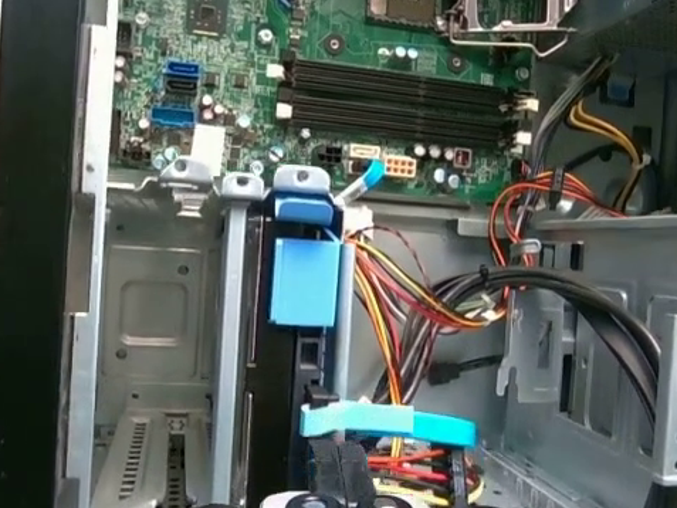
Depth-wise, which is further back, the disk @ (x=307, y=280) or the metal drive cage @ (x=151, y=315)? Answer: the metal drive cage
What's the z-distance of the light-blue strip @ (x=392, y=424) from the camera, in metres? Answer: 0.173 m
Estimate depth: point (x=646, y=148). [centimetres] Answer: 38.5 cm
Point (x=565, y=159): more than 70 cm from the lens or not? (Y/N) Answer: N
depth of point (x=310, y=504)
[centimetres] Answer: 11.5 cm
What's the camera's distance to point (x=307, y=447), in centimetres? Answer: 17.1 cm
